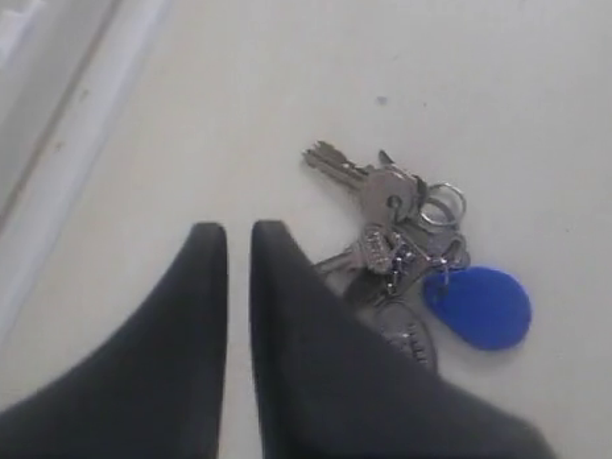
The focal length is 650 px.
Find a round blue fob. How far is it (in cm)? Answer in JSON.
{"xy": [484, 306], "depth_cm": 25.2}
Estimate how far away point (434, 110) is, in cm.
29.0
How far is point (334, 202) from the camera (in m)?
0.287
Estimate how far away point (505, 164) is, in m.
0.273
